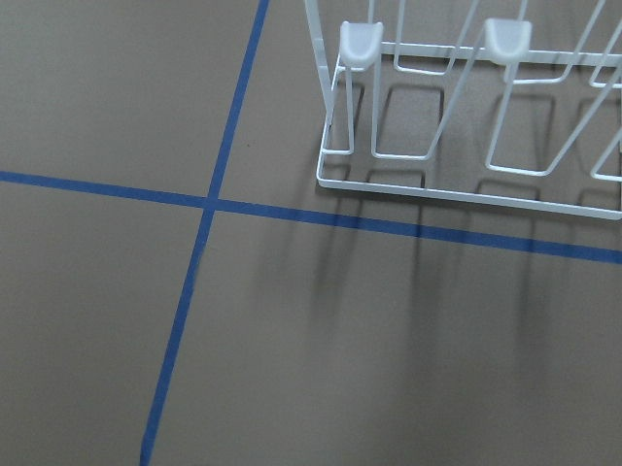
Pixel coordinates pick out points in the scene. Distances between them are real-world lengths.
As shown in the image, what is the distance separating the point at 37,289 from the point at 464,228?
35.7cm

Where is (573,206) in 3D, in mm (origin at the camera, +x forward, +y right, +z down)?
(325, 189, -18)

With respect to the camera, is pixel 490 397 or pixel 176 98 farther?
pixel 176 98

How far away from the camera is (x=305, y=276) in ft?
1.154

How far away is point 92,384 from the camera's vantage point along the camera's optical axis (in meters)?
0.354

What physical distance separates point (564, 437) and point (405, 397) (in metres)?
0.105

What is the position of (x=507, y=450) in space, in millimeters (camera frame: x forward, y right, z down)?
(299, 130, 147)

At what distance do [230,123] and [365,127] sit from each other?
0.120 meters

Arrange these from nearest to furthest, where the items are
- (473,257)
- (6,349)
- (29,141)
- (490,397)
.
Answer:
(490,397), (473,257), (6,349), (29,141)

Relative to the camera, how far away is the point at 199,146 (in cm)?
39.9

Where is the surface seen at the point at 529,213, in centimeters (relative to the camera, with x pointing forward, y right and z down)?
(33.9, 16.4, -1.4)

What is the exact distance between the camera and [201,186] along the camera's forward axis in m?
0.387

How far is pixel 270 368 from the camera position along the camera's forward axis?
33.7cm

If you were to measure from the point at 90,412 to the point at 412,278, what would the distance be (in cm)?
26.9

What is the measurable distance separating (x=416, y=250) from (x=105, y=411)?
0.270m

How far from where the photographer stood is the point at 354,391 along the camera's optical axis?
0.324 meters

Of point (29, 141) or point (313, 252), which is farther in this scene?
point (29, 141)

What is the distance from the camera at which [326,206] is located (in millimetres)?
365

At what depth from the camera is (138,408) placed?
343 mm

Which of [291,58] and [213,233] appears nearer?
[213,233]

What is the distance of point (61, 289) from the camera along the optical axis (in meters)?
0.381

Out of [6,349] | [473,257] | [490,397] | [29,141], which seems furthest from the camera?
[29,141]

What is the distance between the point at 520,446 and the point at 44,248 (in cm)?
40.7
